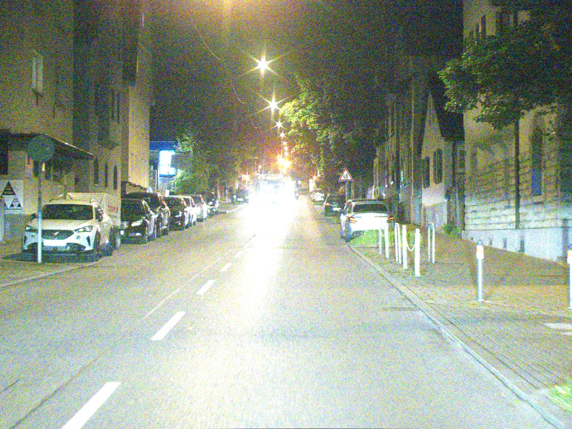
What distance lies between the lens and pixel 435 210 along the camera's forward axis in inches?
2204

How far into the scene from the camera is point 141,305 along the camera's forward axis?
17.5 meters

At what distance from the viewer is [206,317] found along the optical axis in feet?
51.8

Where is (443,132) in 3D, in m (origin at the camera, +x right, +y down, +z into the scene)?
(6.85, -3.54, 53.25)

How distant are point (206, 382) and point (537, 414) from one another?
2.98 m

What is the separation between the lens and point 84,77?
4916cm

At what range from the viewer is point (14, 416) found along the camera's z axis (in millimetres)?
8776

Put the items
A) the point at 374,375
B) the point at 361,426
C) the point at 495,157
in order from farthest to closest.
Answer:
the point at 495,157, the point at 374,375, the point at 361,426

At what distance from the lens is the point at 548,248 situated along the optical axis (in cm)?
2966

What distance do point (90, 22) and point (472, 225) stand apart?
1943cm

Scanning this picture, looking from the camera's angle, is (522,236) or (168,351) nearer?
(168,351)

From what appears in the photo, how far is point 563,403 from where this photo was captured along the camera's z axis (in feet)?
29.1

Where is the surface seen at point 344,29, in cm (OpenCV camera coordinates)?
(304, -961, 6382)

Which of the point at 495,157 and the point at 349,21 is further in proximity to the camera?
the point at 349,21

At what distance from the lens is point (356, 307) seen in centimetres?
1738

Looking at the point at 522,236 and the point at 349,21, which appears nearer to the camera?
the point at 522,236

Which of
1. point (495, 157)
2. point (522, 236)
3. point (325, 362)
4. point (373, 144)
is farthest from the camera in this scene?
point (373, 144)

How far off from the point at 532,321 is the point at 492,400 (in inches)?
240

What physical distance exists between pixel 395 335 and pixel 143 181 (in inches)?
2132

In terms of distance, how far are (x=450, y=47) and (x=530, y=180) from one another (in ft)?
95.7

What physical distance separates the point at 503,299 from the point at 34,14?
26.2 metres

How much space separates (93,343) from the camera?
519 inches

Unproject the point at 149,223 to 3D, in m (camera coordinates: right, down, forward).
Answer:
(-4.51, 0.28, 40.46)
